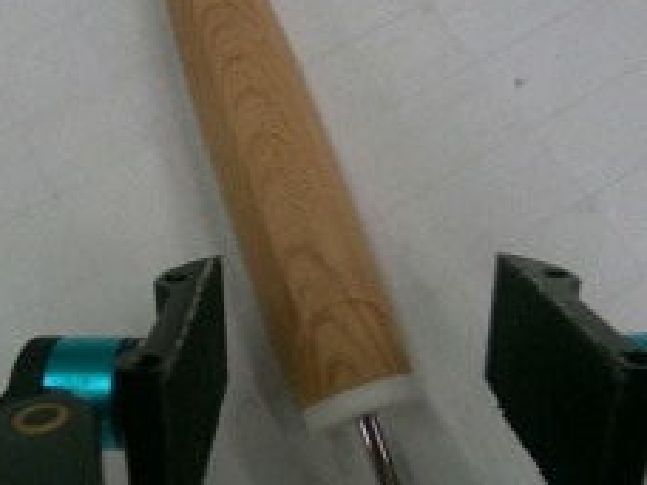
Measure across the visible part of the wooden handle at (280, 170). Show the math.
Actual span ≈ 2.0 cm
Edges: (222, 190), (330, 153)
Span in pixels = √((330 − 222)² + (190 − 153)²) = 114 px
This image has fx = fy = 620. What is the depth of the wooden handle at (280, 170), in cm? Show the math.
Depth = focal length × actual span / span in pixels = 620 × 2.0 / 114 = 10.9 cm
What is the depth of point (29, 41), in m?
0.139
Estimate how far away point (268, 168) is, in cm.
10.7
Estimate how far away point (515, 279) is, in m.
0.090
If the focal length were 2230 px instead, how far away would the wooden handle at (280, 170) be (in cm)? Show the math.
Depth = focal length × actual span / span in pixels = 2230 × 2.0 / 114 = 39.1 cm
